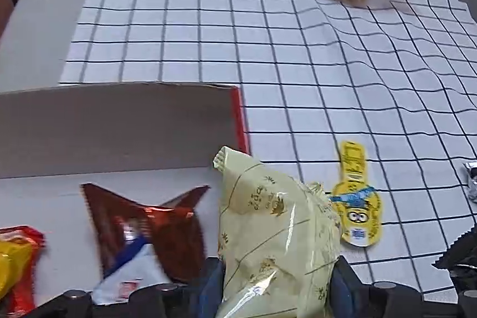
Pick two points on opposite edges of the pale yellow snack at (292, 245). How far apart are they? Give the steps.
Actual size ≈ 4.3 cm
Edge pixels: (218, 244), (339, 246)
Size in pixels = √((339 − 218)² + (246 − 244)²) = 121 px
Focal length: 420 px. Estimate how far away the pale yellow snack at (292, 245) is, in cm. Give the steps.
Distance from the camera = focal length × actual size ÷ size in pixels = 420 × 4.3 ÷ 121 = 14.9 cm
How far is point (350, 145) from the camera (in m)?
0.433
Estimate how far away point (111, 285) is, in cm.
26.7
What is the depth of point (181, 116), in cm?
33.7
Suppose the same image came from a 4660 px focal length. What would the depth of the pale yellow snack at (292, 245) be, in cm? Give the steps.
Distance from the camera = focal length × actual size ÷ size in pixels = 4660 × 4.3 ÷ 121 = 165.6 cm
